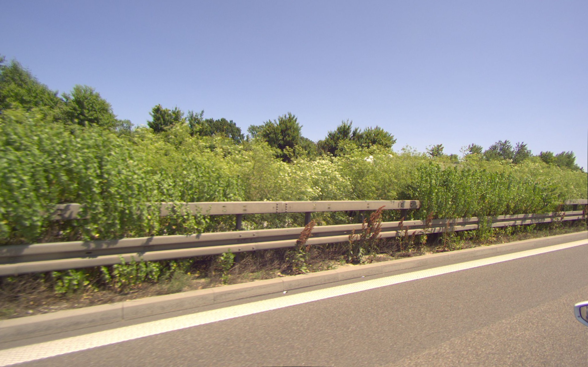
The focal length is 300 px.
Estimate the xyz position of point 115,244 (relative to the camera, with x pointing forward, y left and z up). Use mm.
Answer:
(3659, 2194, -686)

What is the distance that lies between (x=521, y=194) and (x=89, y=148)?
10602 millimetres

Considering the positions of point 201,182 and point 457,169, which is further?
point 457,169

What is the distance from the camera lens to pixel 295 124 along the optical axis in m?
36.8

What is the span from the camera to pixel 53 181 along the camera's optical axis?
345cm

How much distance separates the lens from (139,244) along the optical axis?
386cm

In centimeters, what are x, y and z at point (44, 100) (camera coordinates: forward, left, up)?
(2345, 1956, 638)

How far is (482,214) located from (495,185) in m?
1.32

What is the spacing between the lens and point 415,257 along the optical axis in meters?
5.92

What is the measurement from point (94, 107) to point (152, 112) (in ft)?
17.1

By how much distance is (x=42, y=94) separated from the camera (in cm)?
2355

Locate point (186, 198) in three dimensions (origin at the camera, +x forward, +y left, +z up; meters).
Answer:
(4.21, 1.54, -0.16)

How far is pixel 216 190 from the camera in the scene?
15.4 feet

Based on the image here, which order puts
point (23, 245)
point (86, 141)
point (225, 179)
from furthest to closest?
point (225, 179) → point (86, 141) → point (23, 245)

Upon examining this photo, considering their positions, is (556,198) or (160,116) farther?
(160,116)

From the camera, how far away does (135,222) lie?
382cm

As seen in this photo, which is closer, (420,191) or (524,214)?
(420,191)

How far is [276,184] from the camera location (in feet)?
19.0

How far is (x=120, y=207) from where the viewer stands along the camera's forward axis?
3702 millimetres

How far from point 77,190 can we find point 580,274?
8329 millimetres

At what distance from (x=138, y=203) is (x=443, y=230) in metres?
6.24

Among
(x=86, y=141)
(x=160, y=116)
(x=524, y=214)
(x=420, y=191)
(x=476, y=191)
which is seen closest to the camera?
(x=86, y=141)

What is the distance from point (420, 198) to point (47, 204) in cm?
660
